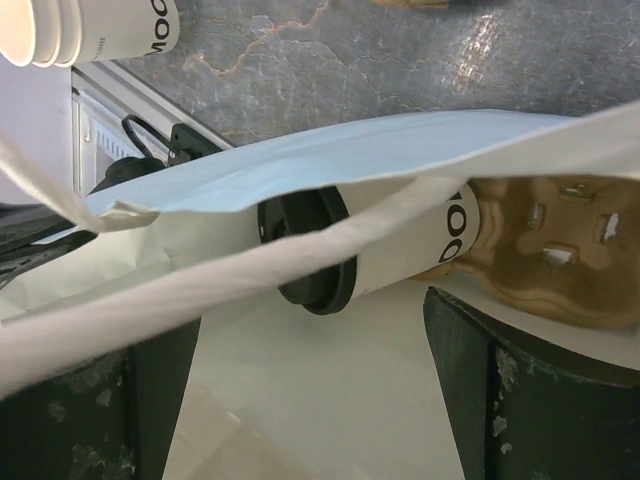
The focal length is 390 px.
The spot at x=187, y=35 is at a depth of 40 centimetres.
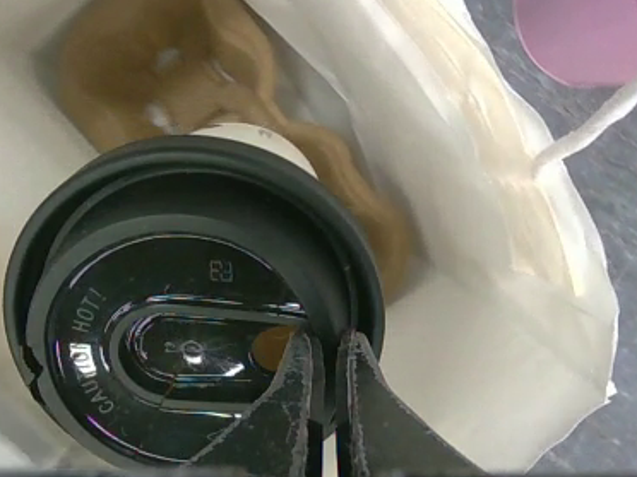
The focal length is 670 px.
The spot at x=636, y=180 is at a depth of 45 centimetres.
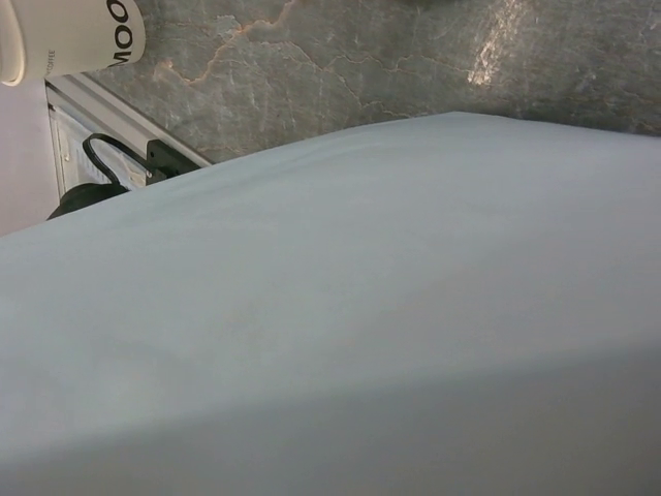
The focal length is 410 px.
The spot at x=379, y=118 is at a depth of 27 centimetres.
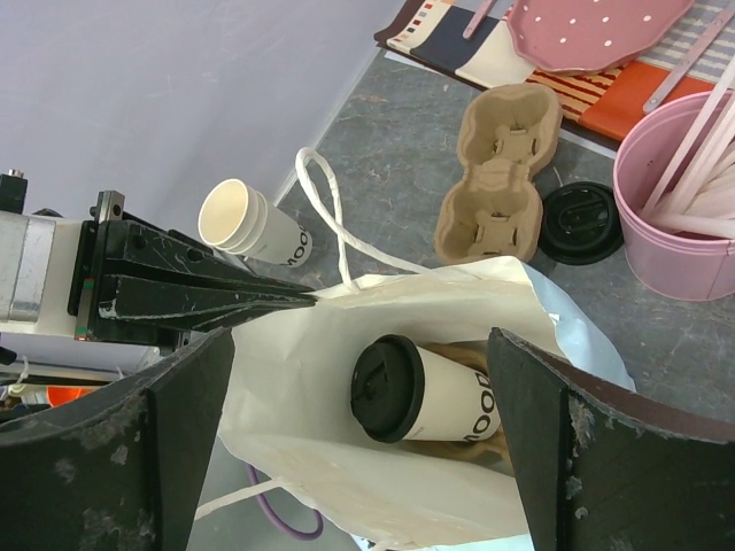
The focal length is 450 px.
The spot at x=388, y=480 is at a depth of 30 centimetres.
